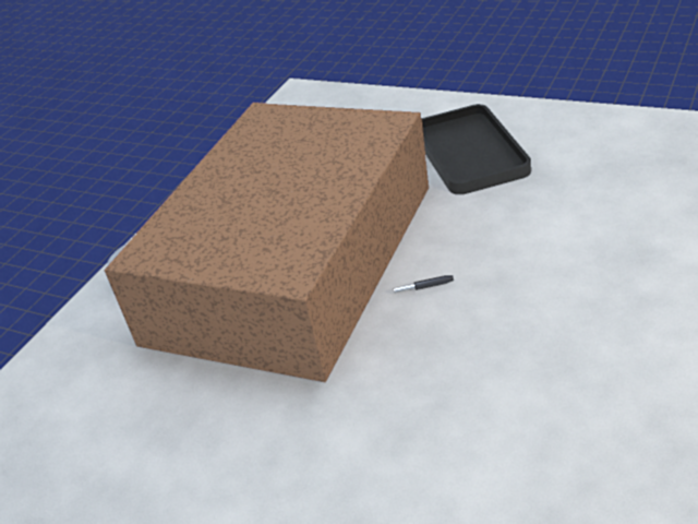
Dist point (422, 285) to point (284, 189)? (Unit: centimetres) 14
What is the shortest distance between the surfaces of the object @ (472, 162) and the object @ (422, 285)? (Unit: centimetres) 12
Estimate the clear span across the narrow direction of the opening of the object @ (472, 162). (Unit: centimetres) 7
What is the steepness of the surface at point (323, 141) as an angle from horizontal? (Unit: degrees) 0
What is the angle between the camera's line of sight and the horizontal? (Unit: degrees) 38
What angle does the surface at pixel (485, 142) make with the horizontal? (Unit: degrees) 0
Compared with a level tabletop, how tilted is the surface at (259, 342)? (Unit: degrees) 90
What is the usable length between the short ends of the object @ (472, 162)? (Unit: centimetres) 12
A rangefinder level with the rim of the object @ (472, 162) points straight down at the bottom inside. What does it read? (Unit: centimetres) 1
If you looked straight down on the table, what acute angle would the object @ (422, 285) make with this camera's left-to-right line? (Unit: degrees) 9
